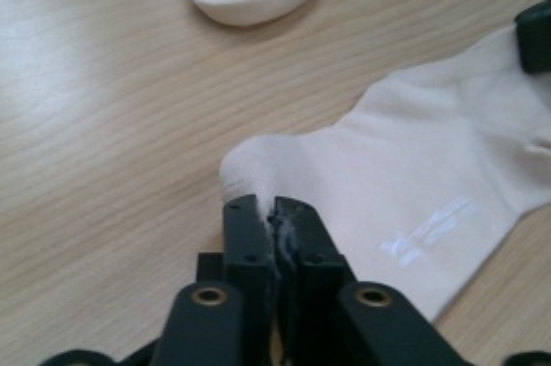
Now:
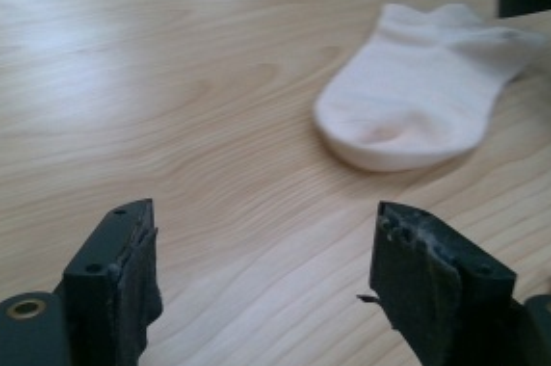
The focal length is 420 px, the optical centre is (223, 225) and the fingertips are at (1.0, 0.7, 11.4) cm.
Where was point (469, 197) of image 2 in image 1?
[310, 42]
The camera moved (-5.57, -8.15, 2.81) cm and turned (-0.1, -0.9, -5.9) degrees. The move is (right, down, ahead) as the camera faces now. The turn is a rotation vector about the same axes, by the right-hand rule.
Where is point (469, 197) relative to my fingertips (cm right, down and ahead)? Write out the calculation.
In image 1: (310, 42)
Lens distortion: small
Corrected for the turn = (310, 42) rotated by (0.1, 0.9, 5.9) degrees = (335, 51)
Parallax in y = 51 - 197 = -146 px
Pixels from centre = 51 - 225 = -174 px
Depth = (focal length · move down - pixels from centre · move ahead) / parallax = (420 · (-8.15) - (-174) · 2.81) / (-146) = (-3423 - (-488.94)) / (-146) = -2934.06 / (-146) = 20.1 cm
Right of the camera = (x - centre x) · depth / focal length = (469 - 223) · 20.1 / 420 = 11.8 cm
Down from the camera = (y - centre y) · depth / focal length = (197 - 225) · 20.1 / 420 = -1.3 cm
Offset = (right, down, depth) - fingertips = (11.8, -1.3, 20.1) - (1.0, 0.7, 11.4) = (10.8, -2.0, 8.7) cm
Between the fingers? no
